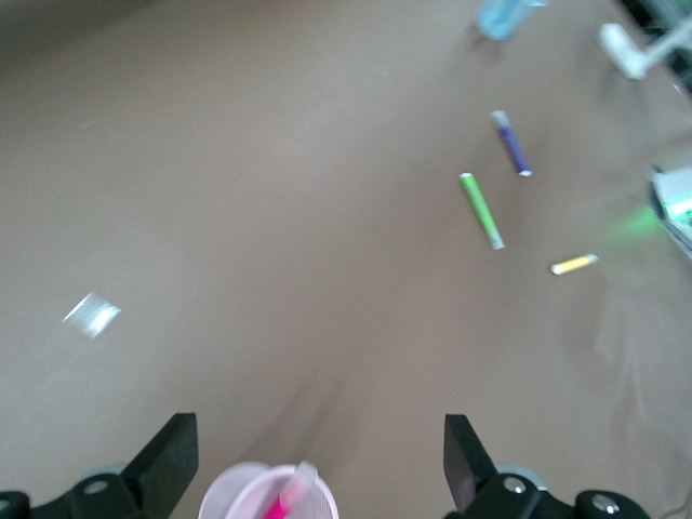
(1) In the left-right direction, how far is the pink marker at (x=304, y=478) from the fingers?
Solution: 2.4 cm left
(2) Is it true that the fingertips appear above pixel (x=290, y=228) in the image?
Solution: no
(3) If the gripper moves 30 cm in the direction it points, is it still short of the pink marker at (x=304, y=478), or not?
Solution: no
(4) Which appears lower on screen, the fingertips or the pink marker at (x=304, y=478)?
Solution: the pink marker at (x=304, y=478)
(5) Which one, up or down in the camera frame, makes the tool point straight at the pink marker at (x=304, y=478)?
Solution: down
